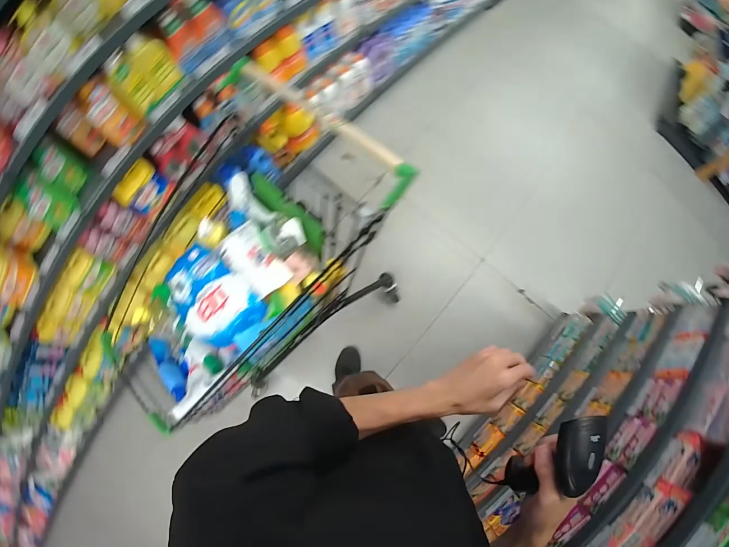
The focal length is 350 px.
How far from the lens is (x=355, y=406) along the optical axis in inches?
15.98

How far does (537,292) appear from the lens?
1.403 m

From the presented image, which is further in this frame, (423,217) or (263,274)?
(423,217)

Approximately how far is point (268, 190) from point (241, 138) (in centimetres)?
46.7

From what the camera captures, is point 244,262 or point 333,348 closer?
point 244,262

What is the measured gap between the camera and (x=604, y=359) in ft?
2.863

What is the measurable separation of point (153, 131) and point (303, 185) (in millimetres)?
792

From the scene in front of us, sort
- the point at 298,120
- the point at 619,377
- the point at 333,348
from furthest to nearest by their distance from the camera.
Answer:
the point at 333,348 > the point at 298,120 > the point at 619,377

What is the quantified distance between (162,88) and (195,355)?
0.753 metres

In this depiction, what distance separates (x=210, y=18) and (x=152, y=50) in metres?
0.192

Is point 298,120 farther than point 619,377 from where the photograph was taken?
Yes

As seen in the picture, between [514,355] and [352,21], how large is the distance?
4.456 ft

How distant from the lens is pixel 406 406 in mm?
405

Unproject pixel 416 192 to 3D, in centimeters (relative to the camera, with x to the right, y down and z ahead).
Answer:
(26.8, -41.3, 172.7)

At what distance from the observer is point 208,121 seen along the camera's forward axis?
96.4 centimetres

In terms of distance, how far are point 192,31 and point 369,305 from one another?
49.11 inches

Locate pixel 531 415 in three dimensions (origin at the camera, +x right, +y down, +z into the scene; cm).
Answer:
(56.9, 50.1, 102.8)

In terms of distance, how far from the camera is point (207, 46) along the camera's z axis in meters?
0.754

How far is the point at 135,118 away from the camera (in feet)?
2.386

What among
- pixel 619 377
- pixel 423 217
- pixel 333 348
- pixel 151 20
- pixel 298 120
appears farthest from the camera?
pixel 423 217

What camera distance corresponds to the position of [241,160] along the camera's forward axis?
120.9 cm

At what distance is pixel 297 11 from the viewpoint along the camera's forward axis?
0.883 metres

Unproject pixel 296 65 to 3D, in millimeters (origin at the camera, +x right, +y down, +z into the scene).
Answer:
(-264, -772, 1108)
